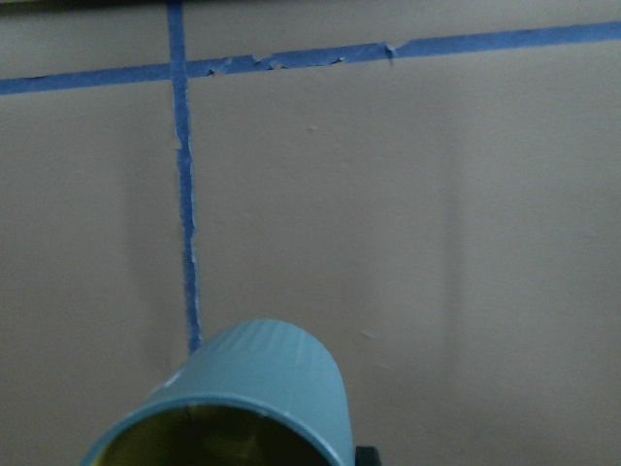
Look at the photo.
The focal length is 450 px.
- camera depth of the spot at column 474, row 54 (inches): 10.0
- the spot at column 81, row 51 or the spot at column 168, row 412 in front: spot at column 168, row 412
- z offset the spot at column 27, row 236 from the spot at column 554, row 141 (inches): 1.7
